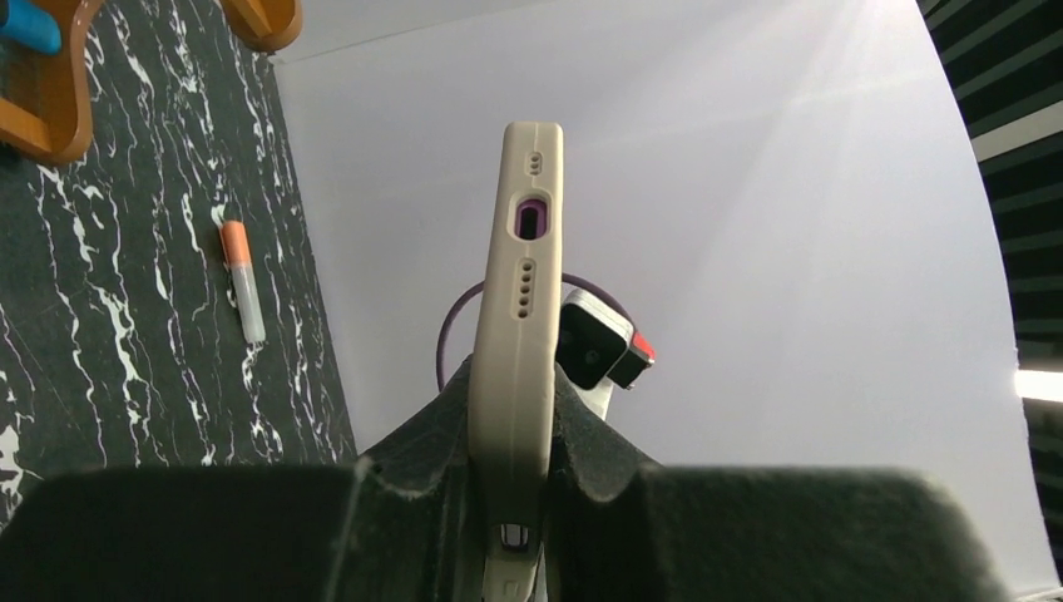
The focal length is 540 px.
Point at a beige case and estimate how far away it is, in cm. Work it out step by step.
Pixel: (510, 388)
Edge pixels: (472, 359), (554, 364)
Size in the image = √((554 - 472)² + (364 - 359)²) = 82 px
Real size ≈ 1.3 cm
Depth = focal length × real size / size in the image = 540 × 1.3 / 82 = 8.6 cm
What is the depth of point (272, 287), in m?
0.604
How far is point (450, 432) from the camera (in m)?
0.092
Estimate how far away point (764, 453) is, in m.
0.765
